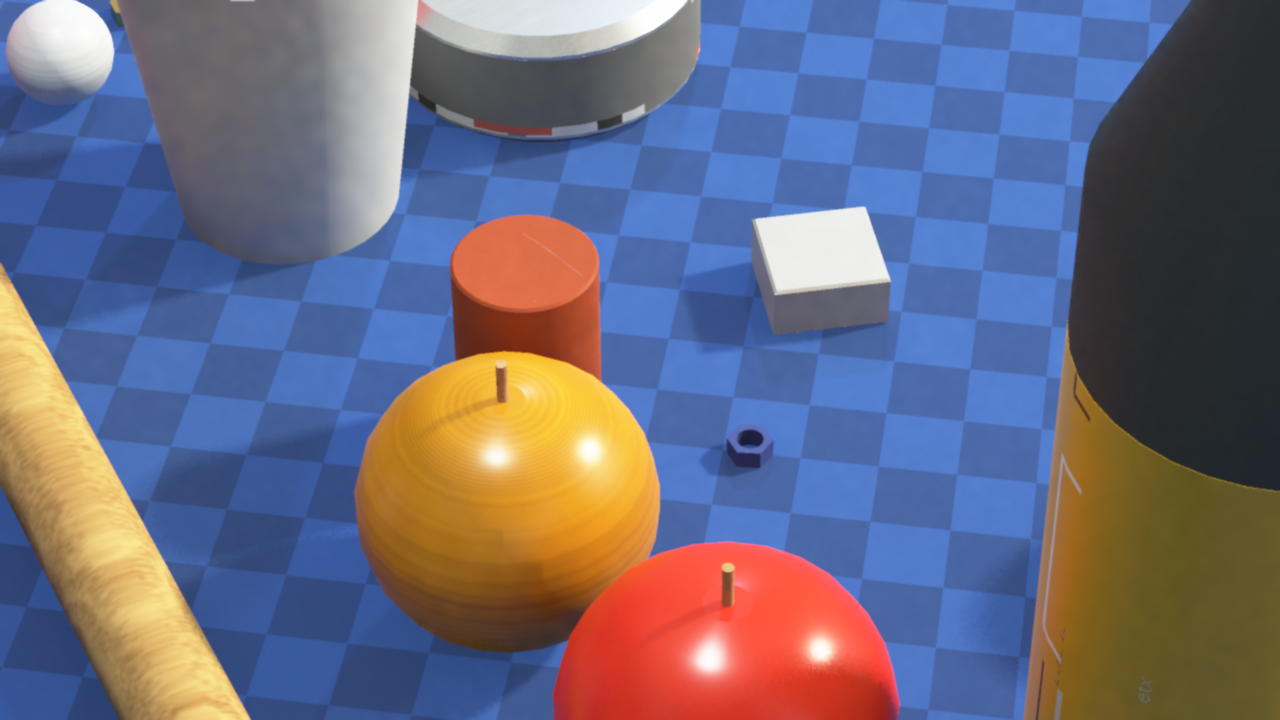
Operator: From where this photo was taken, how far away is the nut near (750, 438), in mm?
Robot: Roughly 775 mm
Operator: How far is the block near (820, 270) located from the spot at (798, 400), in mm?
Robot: Roughly 35 mm
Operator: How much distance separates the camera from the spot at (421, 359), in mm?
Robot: Roughly 800 mm
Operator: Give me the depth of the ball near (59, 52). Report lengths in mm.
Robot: Roughly 856 mm
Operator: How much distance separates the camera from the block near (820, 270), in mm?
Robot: Roughly 801 mm
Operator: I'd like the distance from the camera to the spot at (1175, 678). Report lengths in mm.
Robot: Roughly 588 mm
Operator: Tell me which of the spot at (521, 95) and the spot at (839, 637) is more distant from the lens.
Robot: The spot at (521, 95)
